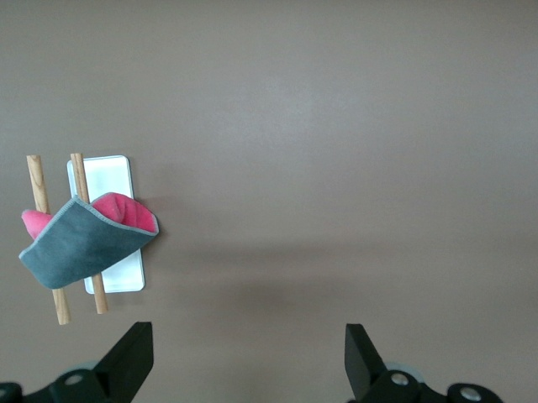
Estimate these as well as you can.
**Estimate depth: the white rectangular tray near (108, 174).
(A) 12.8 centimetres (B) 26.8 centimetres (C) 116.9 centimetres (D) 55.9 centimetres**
(D) 55.9 centimetres

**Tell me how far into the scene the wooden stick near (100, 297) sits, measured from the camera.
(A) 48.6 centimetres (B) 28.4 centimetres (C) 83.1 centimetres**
(A) 48.6 centimetres

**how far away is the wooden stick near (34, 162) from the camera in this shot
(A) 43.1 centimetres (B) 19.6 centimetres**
(A) 43.1 centimetres

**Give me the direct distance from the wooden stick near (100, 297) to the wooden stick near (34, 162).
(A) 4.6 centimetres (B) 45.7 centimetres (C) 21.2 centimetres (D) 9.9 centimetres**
(C) 21.2 centimetres

